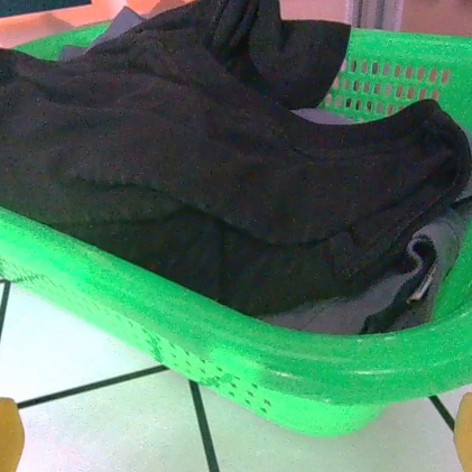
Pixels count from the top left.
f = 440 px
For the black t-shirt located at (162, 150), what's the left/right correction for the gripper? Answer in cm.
3.7 cm left
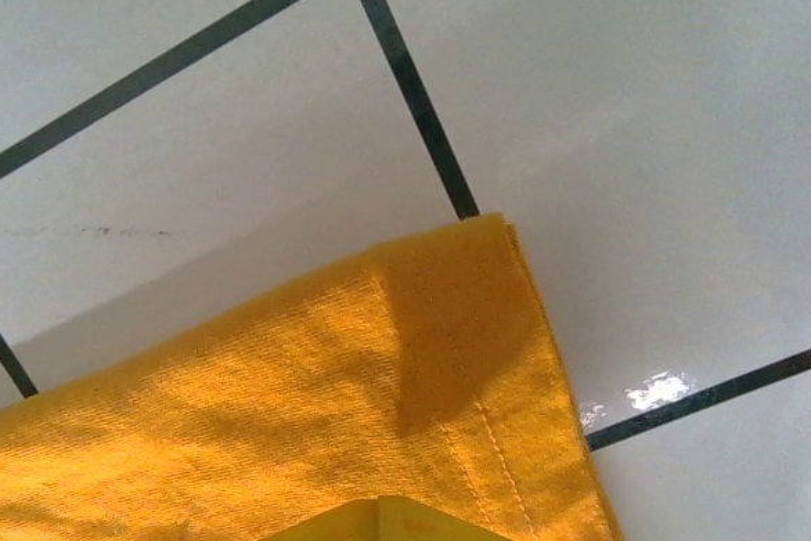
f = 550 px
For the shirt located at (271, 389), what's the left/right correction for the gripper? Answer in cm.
2.0 cm left
